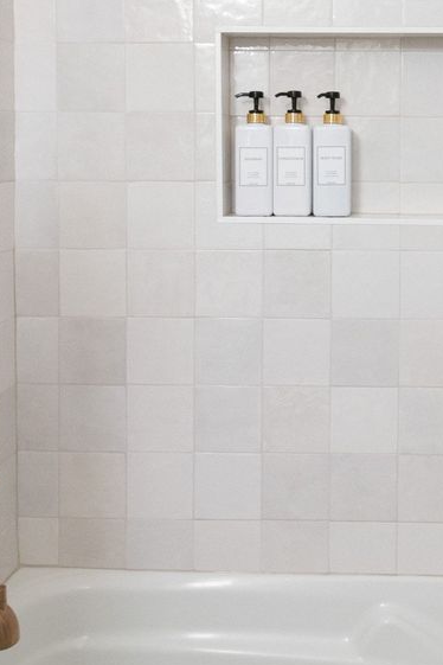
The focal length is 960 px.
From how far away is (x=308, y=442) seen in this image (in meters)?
1.81

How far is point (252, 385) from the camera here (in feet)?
5.91

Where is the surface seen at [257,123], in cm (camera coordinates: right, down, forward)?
(7, -38, 174)

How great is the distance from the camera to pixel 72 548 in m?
1.89

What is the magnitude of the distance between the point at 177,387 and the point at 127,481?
20cm

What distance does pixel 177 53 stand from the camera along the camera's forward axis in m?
1.71

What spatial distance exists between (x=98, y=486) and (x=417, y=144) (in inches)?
35.1

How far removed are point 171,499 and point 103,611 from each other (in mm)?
228

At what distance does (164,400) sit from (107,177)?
0.43 metres

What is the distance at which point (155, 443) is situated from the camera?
1837 millimetres

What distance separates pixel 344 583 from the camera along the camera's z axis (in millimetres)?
1821

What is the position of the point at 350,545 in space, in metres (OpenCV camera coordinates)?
(0.24, 0.39, 1.84)

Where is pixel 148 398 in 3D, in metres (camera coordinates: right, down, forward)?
(-0.14, 0.12, 1.82)

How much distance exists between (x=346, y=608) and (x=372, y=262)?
631 millimetres

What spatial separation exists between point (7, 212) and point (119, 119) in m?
0.27

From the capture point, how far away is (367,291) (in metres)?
1.75

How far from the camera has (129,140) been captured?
175 centimetres

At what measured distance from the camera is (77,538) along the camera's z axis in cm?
188
